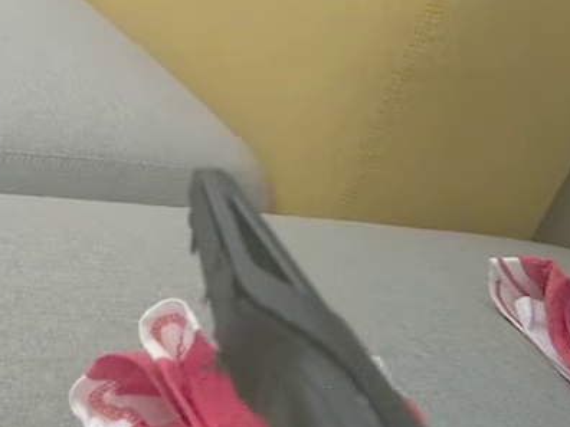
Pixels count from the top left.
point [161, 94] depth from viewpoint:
34.5 inches
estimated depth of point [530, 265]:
21.8 inches
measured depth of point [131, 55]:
39.5 inches
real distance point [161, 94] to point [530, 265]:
18.8 inches
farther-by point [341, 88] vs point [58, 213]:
12.9 inches
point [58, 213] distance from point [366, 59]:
16.4 inches
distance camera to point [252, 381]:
3.5 inches
